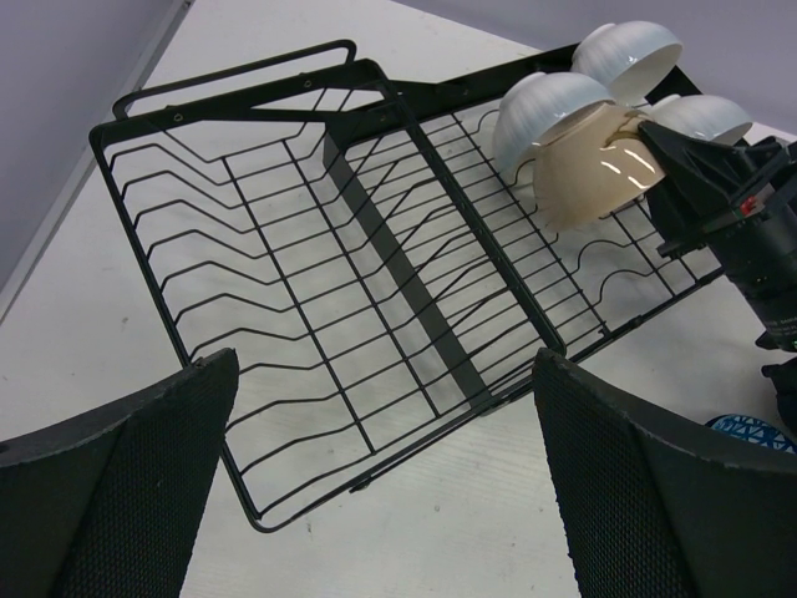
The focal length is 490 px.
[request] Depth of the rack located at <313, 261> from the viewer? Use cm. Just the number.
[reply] 43.3
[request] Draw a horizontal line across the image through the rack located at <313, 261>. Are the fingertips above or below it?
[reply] below
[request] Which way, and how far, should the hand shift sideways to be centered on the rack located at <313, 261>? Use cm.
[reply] left 7.3
